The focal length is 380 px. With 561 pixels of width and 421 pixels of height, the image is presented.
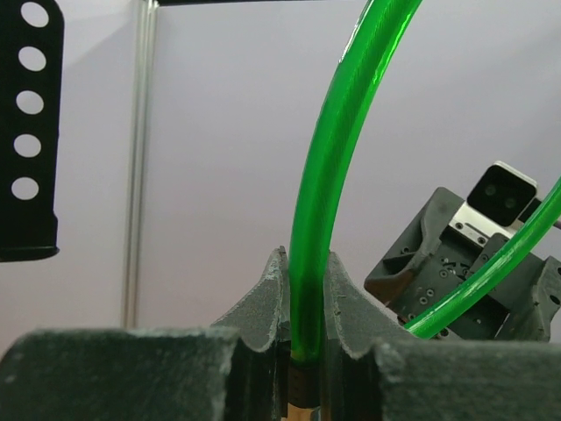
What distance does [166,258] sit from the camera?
0.977m

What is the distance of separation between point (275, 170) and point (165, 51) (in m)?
0.409

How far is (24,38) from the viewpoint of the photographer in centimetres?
38.6

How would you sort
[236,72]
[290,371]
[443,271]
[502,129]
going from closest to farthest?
1. [290,371]
2. [443,271]
3. [502,129]
4. [236,72]

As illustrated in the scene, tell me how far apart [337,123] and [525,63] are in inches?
30.60

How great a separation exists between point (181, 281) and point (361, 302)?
923 millimetres

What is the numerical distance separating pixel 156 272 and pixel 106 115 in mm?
392

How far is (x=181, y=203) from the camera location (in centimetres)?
95.5

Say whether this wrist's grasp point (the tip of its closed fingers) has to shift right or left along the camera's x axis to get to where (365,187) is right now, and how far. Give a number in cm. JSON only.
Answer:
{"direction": "right", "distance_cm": 16.9}

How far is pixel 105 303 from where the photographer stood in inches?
36.98

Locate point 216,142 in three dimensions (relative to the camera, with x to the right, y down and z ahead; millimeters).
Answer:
(-150, -160, 914)

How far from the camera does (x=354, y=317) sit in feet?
0.281

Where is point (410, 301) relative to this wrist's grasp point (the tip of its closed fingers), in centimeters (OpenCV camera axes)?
(7.6, 4.2, 10.0)

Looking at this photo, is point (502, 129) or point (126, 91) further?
point (126, 91)

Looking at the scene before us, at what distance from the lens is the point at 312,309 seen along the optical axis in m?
0.110

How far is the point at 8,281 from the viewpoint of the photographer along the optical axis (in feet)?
2.344

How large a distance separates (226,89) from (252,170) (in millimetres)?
198

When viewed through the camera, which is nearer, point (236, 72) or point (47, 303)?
point (47, 303)

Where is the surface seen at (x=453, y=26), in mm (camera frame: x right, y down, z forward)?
(343, -364, 722)

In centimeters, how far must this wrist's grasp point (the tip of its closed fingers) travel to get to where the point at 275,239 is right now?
73.0

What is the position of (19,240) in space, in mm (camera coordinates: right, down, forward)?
(-258, 30, 397)

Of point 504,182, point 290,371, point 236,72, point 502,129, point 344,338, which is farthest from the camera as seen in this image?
point 236,72

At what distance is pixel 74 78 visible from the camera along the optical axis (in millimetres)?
801

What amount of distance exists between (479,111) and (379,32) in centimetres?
73.1

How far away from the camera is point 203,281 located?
3.100 feet

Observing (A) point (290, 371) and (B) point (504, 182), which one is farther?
(B) point (504, 182)

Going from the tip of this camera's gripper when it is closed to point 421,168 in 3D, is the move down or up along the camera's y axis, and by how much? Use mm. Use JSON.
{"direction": "up", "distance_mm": 104}
